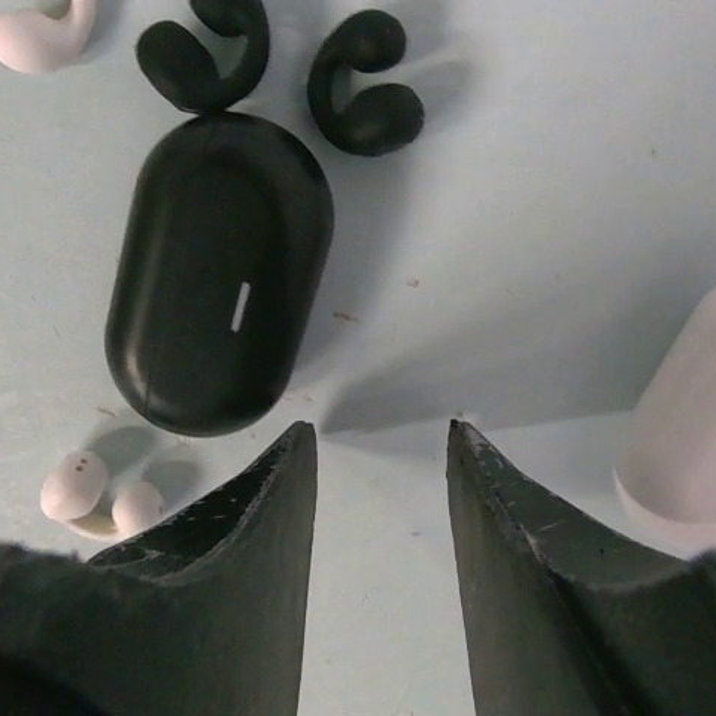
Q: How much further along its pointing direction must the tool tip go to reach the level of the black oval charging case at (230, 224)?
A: about 14 millimetres
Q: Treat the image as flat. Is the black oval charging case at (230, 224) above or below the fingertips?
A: above
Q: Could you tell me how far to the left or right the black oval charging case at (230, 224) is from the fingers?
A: left by 28 millimetres
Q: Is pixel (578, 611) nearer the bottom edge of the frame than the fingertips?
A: yes
